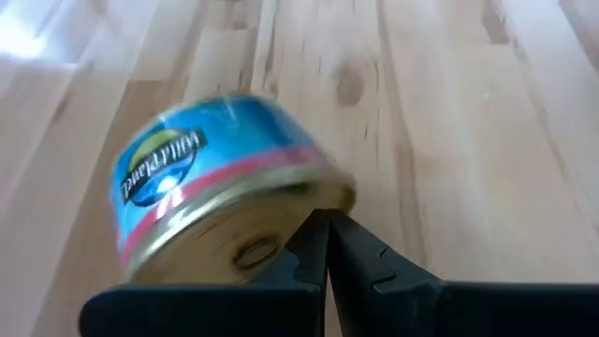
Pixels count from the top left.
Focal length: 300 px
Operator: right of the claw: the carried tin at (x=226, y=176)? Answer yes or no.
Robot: No
